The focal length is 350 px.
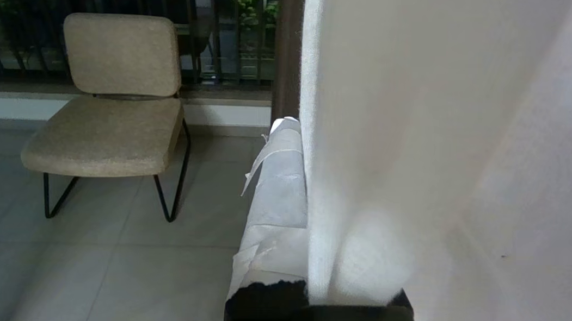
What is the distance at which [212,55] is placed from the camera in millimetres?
2086

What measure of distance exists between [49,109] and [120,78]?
68.9 centimetres

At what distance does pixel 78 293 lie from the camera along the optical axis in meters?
1.455

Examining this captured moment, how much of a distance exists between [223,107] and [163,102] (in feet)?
1.442

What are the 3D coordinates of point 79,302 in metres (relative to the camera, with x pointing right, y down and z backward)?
(-0.859, 0.591, -1.429)

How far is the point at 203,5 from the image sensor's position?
187.5cm

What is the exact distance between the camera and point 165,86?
1.845 m

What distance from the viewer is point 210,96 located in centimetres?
212.3

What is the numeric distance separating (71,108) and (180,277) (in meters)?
1.034

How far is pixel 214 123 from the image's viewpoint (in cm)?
227.8

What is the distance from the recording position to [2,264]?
4.992 ft

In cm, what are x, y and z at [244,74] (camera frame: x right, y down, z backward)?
(-26.5, -54.2, -218.2)

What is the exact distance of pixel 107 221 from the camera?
68.00 inches

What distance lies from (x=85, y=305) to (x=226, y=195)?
2.658 ft
